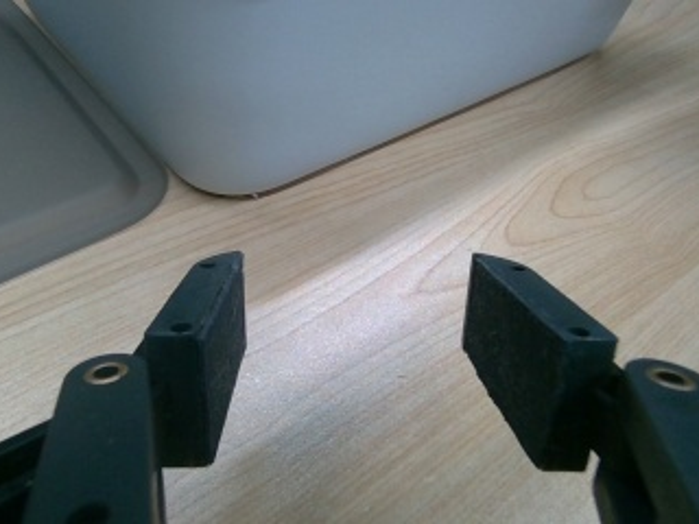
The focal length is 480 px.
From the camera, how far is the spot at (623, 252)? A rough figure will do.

19 cm

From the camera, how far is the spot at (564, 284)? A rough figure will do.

17 cm

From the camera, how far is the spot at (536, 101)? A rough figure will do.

26 cm

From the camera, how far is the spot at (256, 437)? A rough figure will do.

12 cm

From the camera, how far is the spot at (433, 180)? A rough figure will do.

20 cm

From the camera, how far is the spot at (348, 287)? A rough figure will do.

16 cm

